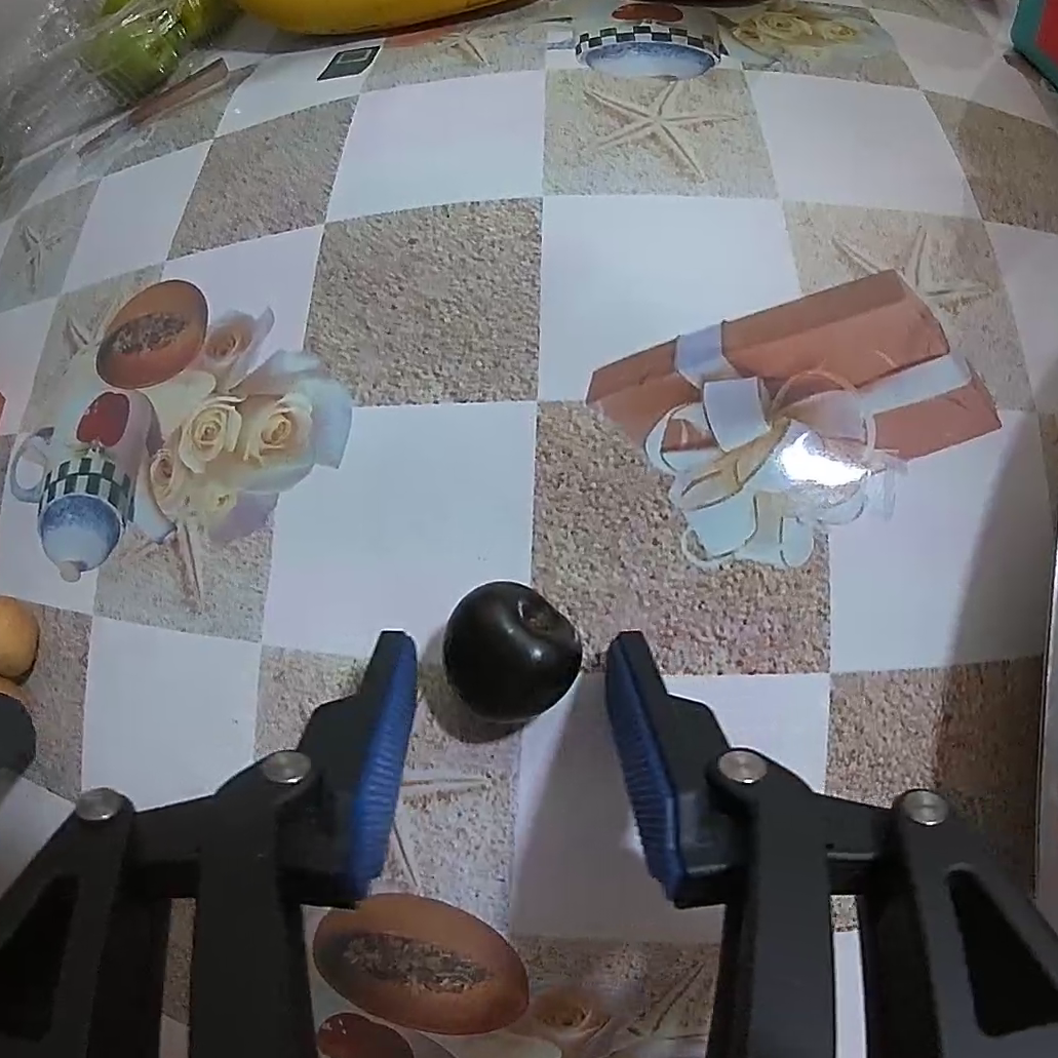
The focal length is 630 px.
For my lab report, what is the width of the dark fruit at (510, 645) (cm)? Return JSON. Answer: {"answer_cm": 2.6}
